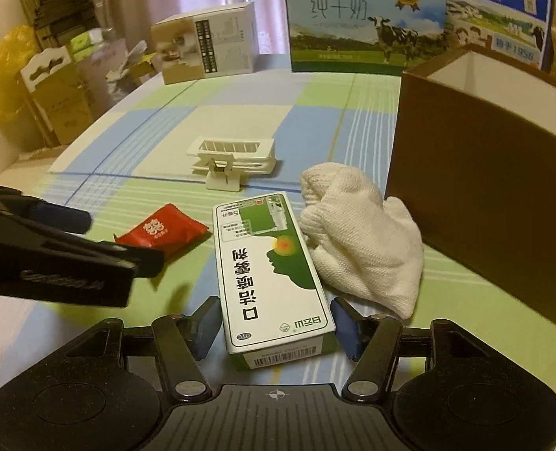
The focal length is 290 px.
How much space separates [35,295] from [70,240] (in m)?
0.03

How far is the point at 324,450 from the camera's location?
0.04 m

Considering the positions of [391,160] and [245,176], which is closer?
[391,160]

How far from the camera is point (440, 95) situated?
130mm

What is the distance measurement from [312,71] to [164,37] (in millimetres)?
279

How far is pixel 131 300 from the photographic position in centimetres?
18.9

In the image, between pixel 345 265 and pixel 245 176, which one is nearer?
pixel 345 265

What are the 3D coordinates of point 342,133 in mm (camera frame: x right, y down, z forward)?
(73, -104, 315)

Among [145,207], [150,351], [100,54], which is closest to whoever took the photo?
[150,351]

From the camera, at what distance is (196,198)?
0.26m

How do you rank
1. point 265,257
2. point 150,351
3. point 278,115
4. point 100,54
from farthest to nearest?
point 100,54
point 278,115
point 265,257
point 150,351

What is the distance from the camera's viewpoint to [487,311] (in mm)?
156

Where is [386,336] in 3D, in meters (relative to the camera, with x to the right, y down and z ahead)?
(0.033, 0.033, 0.080)

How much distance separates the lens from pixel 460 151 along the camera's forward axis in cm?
14.1

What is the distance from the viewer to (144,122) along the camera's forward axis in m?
0.40

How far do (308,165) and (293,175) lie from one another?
0.02m

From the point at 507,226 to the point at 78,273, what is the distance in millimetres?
219

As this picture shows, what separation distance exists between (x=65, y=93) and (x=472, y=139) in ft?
4.15

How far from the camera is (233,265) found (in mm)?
150

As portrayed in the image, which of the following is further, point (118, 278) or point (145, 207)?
point (145, 207)

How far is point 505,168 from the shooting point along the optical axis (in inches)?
4.84

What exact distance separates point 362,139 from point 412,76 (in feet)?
0.56

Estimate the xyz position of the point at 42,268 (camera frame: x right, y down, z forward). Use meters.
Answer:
(-0.081, 0.014, 0.077)
